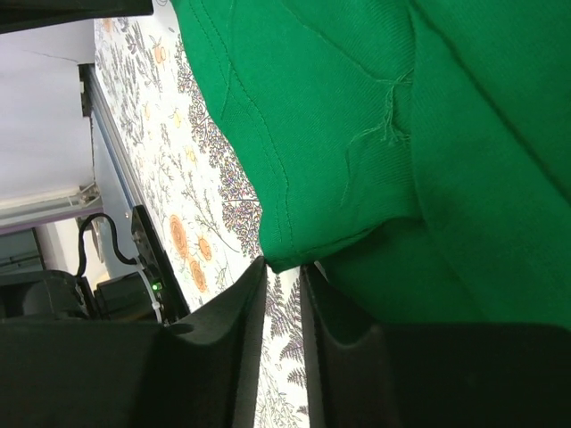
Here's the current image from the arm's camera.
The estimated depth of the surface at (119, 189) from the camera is 47 centimetres.
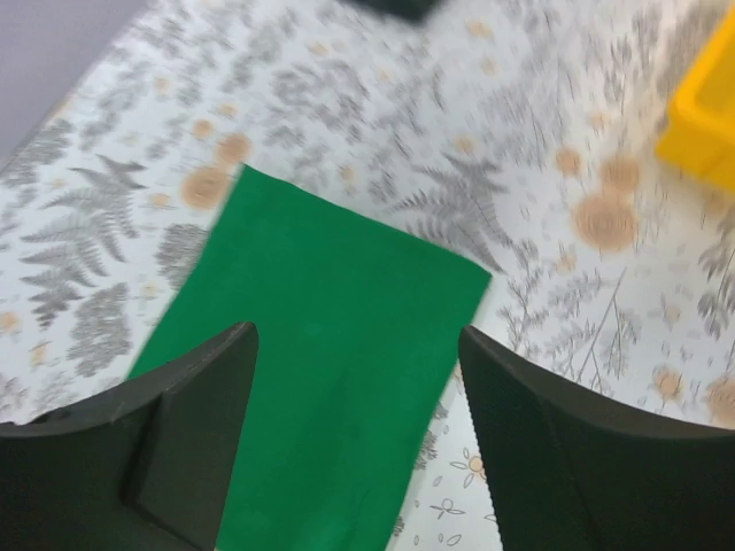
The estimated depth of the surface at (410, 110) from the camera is 37 centimetres.
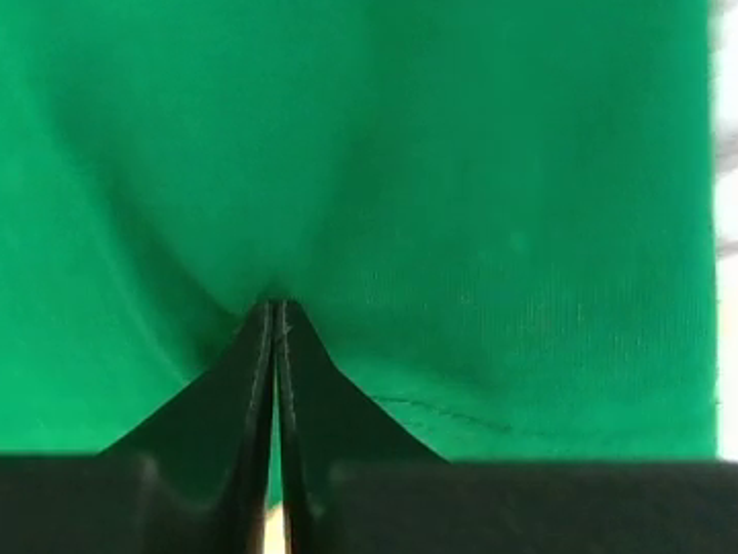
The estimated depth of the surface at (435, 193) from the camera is 13 centimetres.
